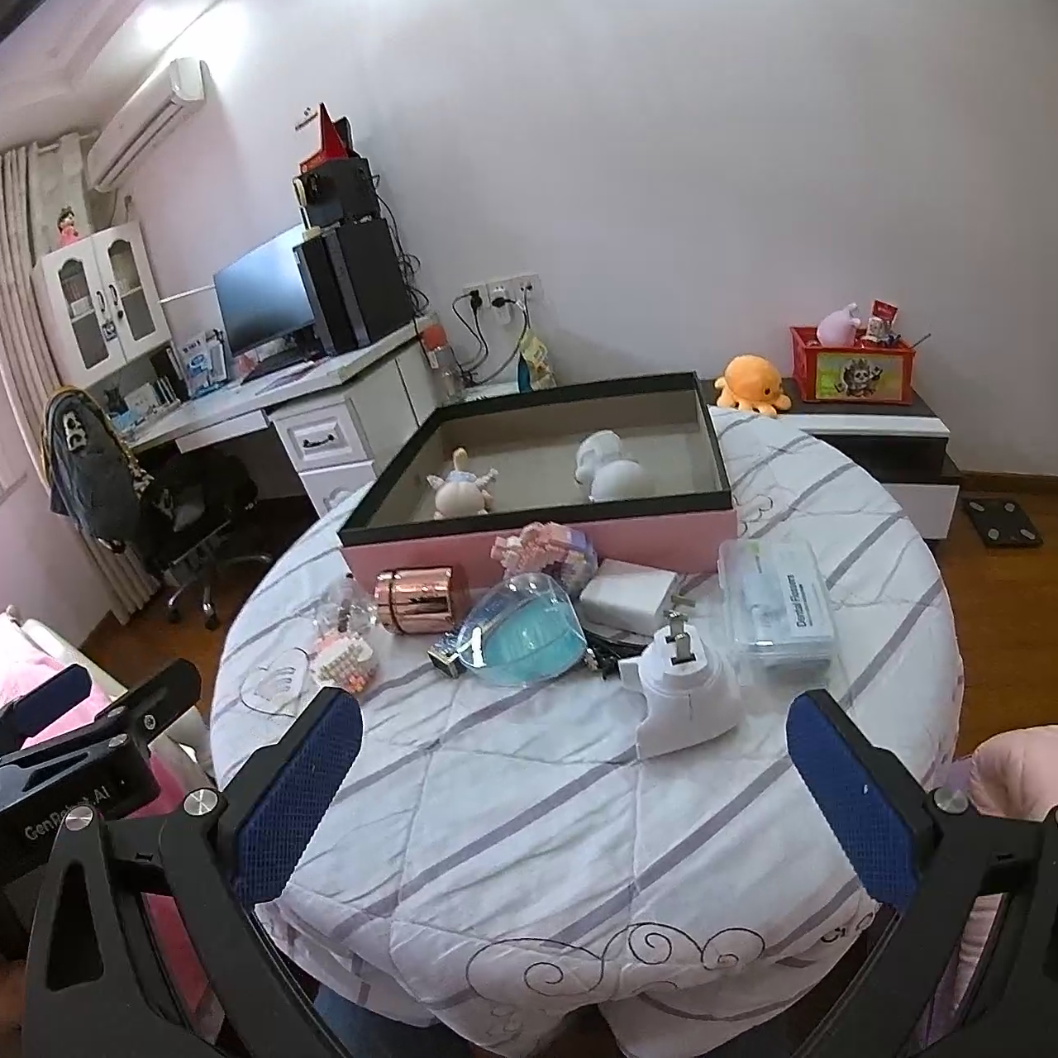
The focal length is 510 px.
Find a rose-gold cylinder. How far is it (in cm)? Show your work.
Position in the image: (417, 601)
Endpoints: (417, 570), (422, 633)
Apparent size = √((422 - 417)² + (633 - 570)²) = 63 px
True size ≈ 4.1 cm
Depth = focal length · true size / apparent size = 510 · 4.1 / 63 = 33.2 cm
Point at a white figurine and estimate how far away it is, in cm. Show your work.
Position in the image: (610, 478)
Endpoints: (587, 492), (629, 458)
Apparent size = √((629 - 587)² + (492 - 458)²) = 54 px
True size ≈ 4.1 cm
Depth = focal length · true size / apparent size = 510 · 4.1 / 54 = 38.7 cm
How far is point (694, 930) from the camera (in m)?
0.159
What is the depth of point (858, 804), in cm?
7.1
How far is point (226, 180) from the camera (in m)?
1.246
